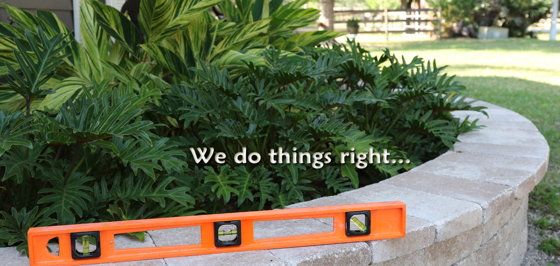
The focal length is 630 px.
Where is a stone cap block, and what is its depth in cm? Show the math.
Location: (425, 207)
Edge pixels: (340, 193), (480, 223)
Apparent size = sqrt((480 - 340)^2 + (223 - 193)^2) = 143 px
True size: about 27.7 cm
Distance = focal length * true size / apparent size = 630 * 27.7 / 143 = 122.0 cm
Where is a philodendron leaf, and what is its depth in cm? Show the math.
Location: (100, 118)
Edge pixels: (45, 122), (150, 121)
Apparent size = sqrt((150 - 45)^2 + (122 - 121)^2) = 105 px
True size: about 18.6 cm
Distance = focal length * true size / apparent size = 630 * 18.6 / 105 = 111.6 cm
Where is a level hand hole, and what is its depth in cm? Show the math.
Location: (159, 238)
Edge pixels: (115, 242), (199, 234)
Apparent size = sqrt((199 - 115)^2 + (242 - 234)^2) = 84 px
True size: about 15.1 cm
Distance = focal length * true size / apparent size = 630 * 15.1 / 84 = 113.2 cm
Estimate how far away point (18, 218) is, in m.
1.13
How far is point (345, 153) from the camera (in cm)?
145.0
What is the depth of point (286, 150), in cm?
145.3
